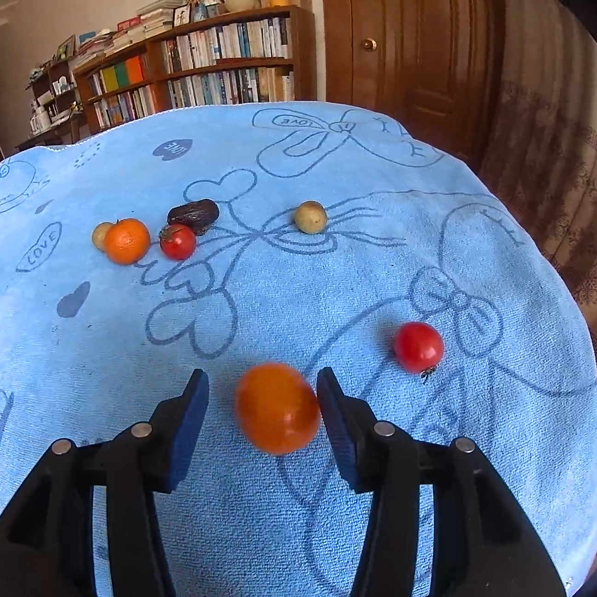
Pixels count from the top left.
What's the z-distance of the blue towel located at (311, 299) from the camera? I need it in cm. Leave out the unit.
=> 17.6
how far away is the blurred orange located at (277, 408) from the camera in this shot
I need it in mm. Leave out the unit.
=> 103
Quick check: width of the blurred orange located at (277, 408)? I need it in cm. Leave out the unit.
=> 3.4
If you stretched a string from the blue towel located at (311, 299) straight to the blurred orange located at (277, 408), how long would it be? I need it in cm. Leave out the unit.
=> 8.9
